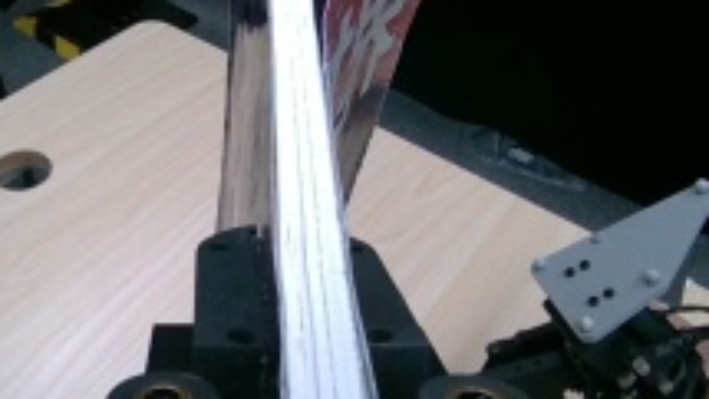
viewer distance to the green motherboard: green motherboard not found
